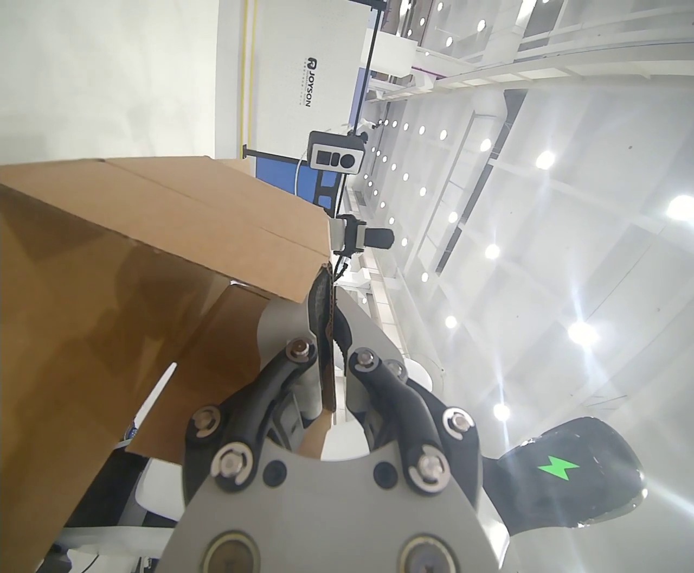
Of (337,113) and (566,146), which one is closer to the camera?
(337,113)

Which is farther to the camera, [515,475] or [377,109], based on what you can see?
[377,109]

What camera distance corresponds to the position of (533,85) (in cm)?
409.3

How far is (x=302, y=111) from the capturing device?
249.8 cm

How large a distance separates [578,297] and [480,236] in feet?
6.379

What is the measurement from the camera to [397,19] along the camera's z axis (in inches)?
213.96

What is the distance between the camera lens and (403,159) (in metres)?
7.002

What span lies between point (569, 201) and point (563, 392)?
9.494ft

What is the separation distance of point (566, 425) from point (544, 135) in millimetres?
5463

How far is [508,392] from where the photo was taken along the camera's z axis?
4292mm

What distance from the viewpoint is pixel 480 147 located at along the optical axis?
5.027 metres

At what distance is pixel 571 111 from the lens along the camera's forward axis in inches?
143.10

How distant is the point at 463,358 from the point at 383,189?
5.183 m

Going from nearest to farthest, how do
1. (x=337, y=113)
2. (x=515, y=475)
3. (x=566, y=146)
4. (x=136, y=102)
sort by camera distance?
(x=136, y=102)
(x=515, y=475)
(x=337, y=113)
(x=566, y=146)

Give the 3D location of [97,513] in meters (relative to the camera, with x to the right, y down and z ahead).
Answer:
(-0.538, 0.509, 0.527)

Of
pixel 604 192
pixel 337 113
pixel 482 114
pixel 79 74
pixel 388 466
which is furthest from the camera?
pixel 482 114

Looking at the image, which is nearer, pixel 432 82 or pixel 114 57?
pixel 114 57

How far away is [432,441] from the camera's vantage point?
0.204 ft

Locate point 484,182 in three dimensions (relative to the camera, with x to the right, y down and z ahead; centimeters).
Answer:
(310.5, -221.4, 514.5)

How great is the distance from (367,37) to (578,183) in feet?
12.125

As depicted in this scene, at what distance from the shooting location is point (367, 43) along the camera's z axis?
88.53 inches

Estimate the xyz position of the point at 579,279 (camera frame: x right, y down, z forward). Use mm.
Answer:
(3658, -169, 3626)

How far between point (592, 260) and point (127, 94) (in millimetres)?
5110
